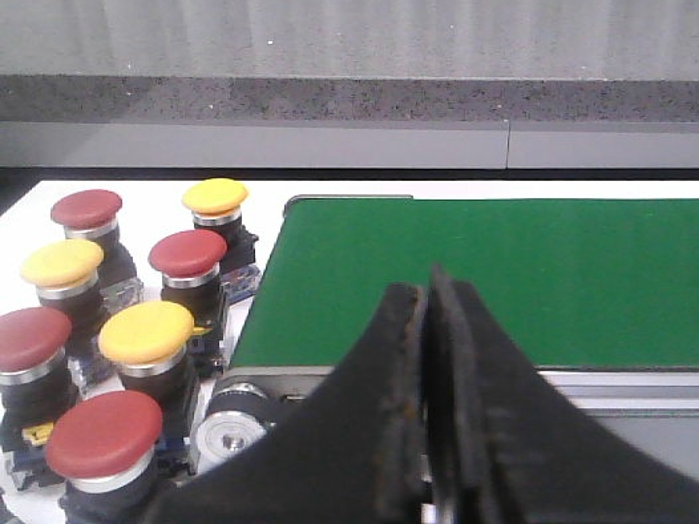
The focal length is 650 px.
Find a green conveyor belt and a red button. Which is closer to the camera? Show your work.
Green conveyor belt: pixel (594, 283), depth ≈ 32.6 cm
Red button: pixel (110, 430), depth ≈ 23.4 cm
Compare the depths: 23.4 < 32.6
Answer: red button
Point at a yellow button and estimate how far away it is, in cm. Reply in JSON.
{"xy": [63, 263], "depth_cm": 32.9}
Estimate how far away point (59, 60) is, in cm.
57.3
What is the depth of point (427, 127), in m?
0.57
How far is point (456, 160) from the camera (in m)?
0.59
